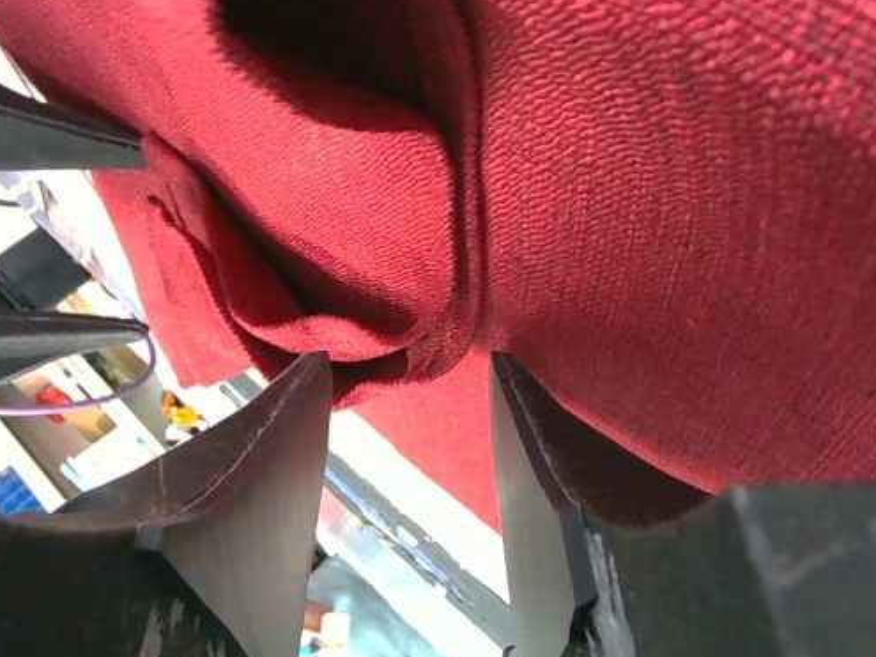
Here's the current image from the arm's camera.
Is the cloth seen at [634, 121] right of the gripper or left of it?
Right
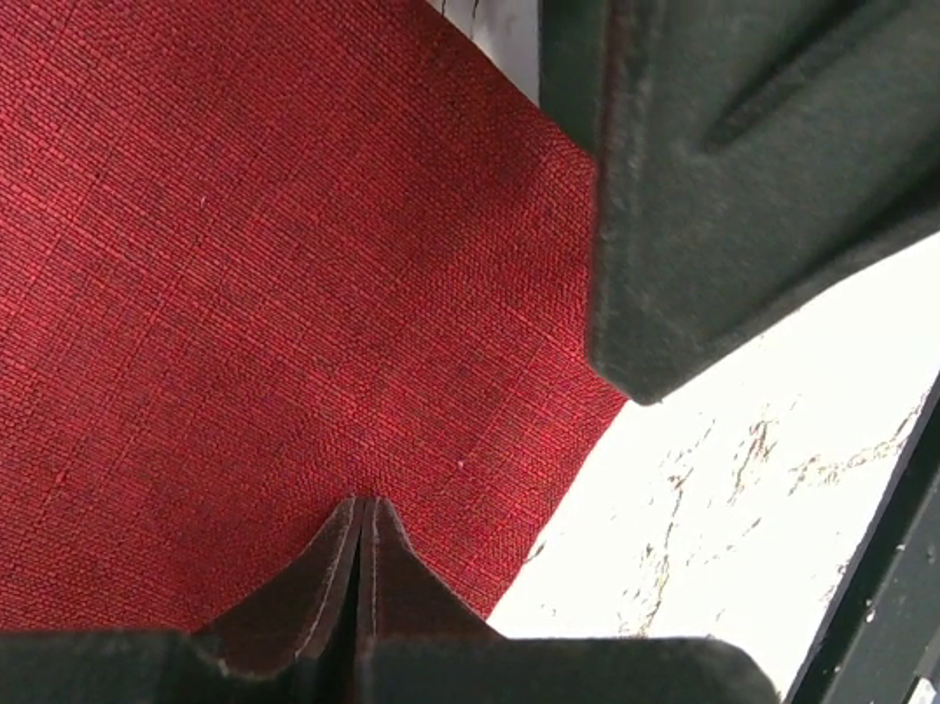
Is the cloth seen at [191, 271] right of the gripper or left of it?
Left
